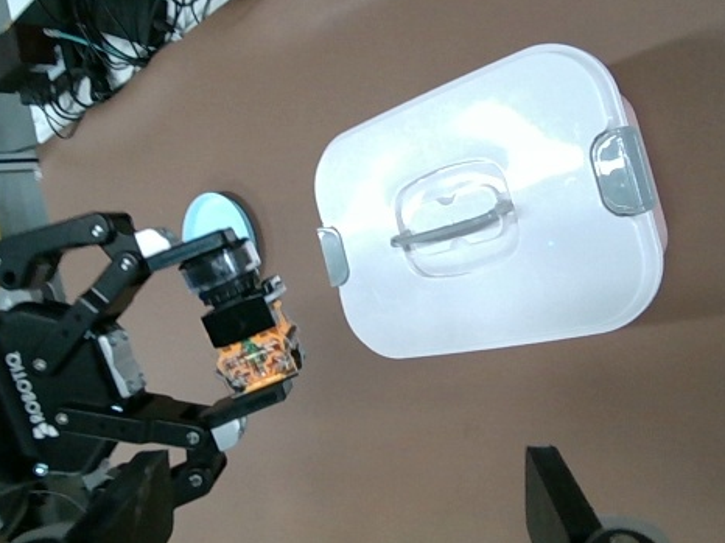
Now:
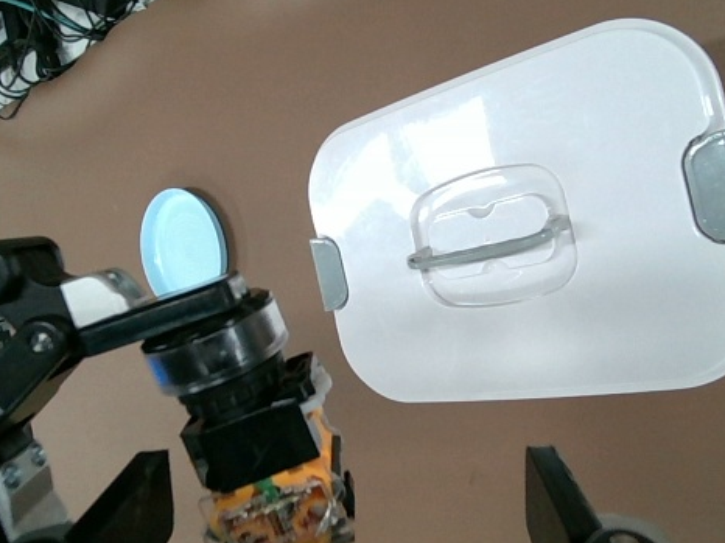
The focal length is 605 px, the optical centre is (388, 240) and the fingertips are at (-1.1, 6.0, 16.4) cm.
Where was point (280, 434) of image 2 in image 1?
[254, 313]
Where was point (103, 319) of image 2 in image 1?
[157, 252]
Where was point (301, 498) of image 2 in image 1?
[267, 351]
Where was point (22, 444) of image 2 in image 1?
[115, 326]
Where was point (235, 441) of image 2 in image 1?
[230, 317]
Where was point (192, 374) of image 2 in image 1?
[205, 279]
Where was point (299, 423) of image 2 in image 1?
[264, 307]
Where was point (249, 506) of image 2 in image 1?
[239, 355]
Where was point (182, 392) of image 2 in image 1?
[200, 290]
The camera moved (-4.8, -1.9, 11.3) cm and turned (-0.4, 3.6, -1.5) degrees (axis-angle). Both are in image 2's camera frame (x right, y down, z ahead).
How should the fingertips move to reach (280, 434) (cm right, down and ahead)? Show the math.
In image 1: (254, 313)
Lens distortion: small
Corrected for the turn = (254, 313) rotated by (0.4, -3.6, 1.5) degrees = (212, 306)
Shift in y = 306 - 434 = -128 px
Pixels from centre = 306 - 240 = 66 px
Depth = (focal length * move down - pixels from centre * move ahead) / shift = (605 * (-1.9) - 66 * 11.3) / (-128) = (-1149.5 - 745.8) / (-128) = -1895.3 / (-128) = 14.8 cm
Right of the camera = (x - centre x) * depth / focal length = (280 - 388) * 14.8 / 605 = -2.6 cm
Down from the camera = (y - centre y) * depth / focal length = (434 - 240) * 14.8 / 605 = 4.7 cm
Offset = (right, down, depth) - fingertips = (-2.6, 4.7, 14.8) - (-1.1, 6.0, 16.4) = (-1.5, -1.3, -1.6) cm
If I closed now, would that point be between the fingertips? maybe
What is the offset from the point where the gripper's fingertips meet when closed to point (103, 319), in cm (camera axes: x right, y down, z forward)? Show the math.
In image 1: (157, 252)
Lens distortion: small
Corrected for the turn = (157, 252) rotated by (0.4, -3.6, 1.5) degrees = (112, 241)
Shift in y = 241 - 319 = -78 px
Pixels from centre = 241 - 240 = 1 px
Depth = (focal length * move down - pixels from centre * move ahead) / shift = (605 * (-1.9) - 1 * 11.3) / (-78) = (-1149.5 - 11.3) / (-78) = -1160.8 / (-78) = 14.9 cm
Right of the camera = (x - centre x) * depth / focal length = (103 - 388) * 14.9 / 605 = -7.0 cm
Down from the camera = (y - centre y) * depth / focal length = (319 - 240) * 14.9 / 605 = 1.9 cm
Offset = (right, down, depth) - fingertips = (-7.0, 1.9, 14.9) - (-1.1, 6.0, 16.4) = (-5.9, -4.1, -1.5) cm
If I closed now, would that point be between the fingertips? no
